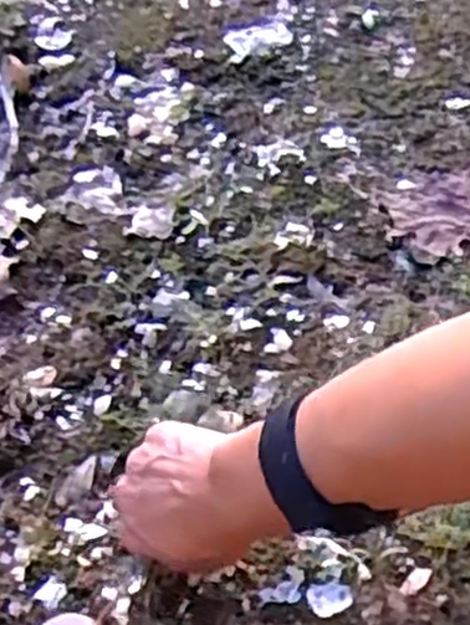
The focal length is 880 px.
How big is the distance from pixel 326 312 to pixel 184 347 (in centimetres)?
12.0

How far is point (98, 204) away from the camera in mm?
874

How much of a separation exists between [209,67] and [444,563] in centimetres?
66.0

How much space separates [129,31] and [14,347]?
0.507 metres

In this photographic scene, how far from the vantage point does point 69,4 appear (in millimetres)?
1168

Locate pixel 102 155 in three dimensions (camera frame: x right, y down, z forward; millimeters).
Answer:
(-134, -158, 930)

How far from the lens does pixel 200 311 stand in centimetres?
73.8

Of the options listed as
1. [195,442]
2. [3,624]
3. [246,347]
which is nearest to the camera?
[195,442]

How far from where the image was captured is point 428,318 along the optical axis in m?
0.707

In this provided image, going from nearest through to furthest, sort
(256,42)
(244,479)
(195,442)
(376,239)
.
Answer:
(244,479) < (195,442) < (376,239) < (256,42)

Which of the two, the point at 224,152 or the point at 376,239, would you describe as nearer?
the point at 376,239

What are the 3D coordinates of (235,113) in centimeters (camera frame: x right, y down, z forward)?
(0.2, -20.6, 95.0)

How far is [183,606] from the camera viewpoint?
54.7 centimetres

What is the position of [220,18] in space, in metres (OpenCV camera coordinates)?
(-0.016, -0.350, 1.101)

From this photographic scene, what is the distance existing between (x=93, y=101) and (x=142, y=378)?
1.397ft

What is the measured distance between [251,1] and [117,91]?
22.9 cm

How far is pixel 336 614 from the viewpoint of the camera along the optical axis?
527 mm

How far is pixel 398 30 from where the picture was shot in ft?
3.362

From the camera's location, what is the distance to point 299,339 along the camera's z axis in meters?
0.706

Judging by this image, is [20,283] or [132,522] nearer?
[132,522]

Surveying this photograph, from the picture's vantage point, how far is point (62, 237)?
2.769 ft

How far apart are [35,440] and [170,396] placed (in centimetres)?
11.0

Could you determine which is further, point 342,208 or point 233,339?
point 342,208
